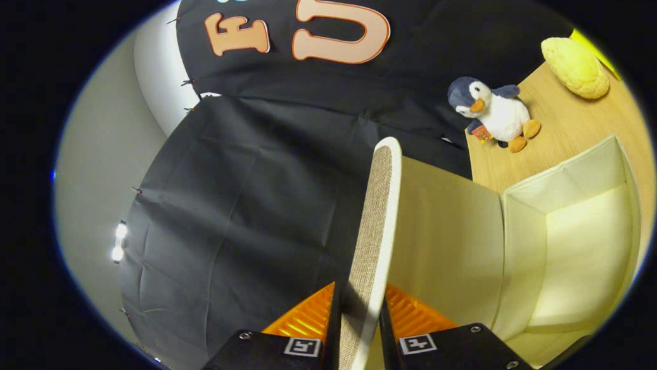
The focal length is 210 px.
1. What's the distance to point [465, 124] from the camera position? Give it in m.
Looks like 0.743 meters.
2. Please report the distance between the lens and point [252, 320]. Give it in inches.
Estimated at 24.7 inches.
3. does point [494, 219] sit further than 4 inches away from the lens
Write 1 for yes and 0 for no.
1
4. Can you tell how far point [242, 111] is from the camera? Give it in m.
I'd say 0.963 meters.
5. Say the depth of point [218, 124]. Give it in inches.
Roughly 38.5 inches.
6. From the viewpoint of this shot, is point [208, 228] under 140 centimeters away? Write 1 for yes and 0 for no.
1
